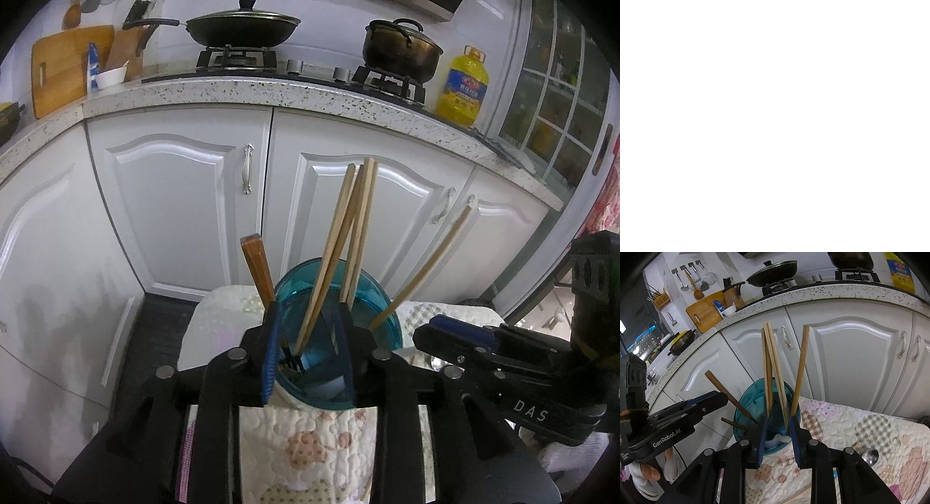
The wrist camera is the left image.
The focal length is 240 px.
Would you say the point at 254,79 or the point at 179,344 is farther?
the point at 179,344

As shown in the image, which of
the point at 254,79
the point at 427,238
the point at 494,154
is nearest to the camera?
the point at 254,79

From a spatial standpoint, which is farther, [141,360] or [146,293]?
[146,293]

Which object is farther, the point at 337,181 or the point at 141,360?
the point at 141,360

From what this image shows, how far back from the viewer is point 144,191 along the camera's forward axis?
0.456 metres

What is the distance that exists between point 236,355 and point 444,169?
0.520 metres

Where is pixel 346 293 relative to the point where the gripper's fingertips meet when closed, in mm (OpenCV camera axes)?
(37, 2, 85)

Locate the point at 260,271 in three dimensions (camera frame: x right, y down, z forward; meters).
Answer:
(-0.024, 0.009, 0.124)

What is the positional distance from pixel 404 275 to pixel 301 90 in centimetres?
58.2

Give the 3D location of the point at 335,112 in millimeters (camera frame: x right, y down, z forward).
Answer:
(47, -229, 339)

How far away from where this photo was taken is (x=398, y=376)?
64mm

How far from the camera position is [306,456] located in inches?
7.55

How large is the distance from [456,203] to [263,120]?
468mm

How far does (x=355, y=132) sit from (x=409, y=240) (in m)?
0.321

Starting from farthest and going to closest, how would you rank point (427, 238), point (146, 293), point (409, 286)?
point (146, 293) → point (427, 238) → point (409, 286)

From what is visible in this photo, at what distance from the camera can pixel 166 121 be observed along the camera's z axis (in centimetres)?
34.4

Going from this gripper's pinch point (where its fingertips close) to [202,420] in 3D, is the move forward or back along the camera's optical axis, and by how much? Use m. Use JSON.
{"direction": "back", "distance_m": 0.083}

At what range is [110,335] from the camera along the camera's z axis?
516 mm

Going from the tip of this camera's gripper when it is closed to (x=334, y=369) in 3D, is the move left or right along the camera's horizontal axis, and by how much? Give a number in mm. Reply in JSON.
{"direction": "right", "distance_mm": 24}

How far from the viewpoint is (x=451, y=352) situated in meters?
0.115

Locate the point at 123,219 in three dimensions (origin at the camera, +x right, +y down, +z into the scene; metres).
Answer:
(-0.499, -0.093, 0.508)

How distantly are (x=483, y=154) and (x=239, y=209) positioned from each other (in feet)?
1.785

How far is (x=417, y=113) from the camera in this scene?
1.153 ft

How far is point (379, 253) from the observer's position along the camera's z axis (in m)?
0.614

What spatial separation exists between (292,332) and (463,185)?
50.1 cm

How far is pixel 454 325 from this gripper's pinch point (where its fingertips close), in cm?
10.5

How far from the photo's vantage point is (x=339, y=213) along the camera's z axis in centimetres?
18.9
